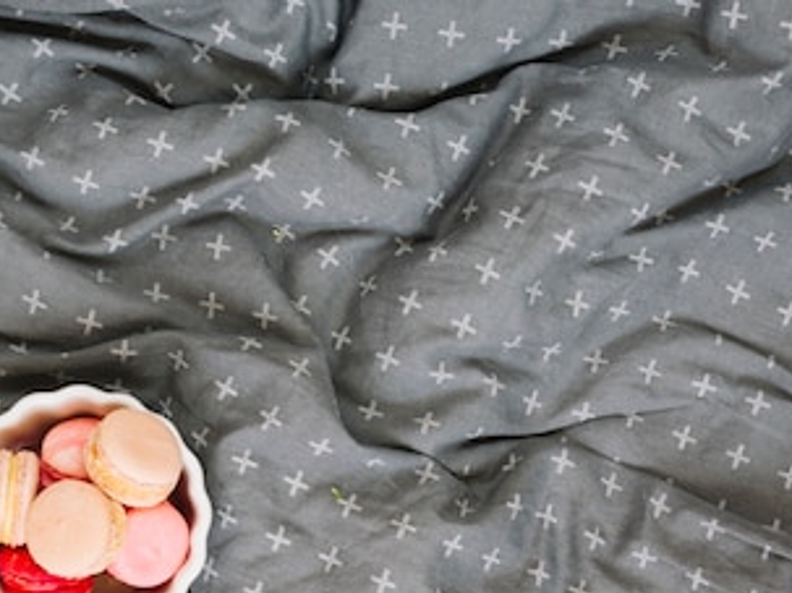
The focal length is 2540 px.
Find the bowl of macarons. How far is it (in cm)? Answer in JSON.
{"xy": [79, 515], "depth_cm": 114.5}
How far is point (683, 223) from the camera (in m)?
1.21
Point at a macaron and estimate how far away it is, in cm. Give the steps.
Position in the image: (134, 458)
Edge pixels: (103, 416), (168, 497)
Size in pixels = √((168 − 103)² + (497 − 416)²) = 104 px
Actual size ≈ 4.7 cm
Distance from the camera = focal length × actual size / size in pixels = 2540 × 4.7 / 104 = 114.8 cm
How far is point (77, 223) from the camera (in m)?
1.23
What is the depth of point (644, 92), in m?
1.21
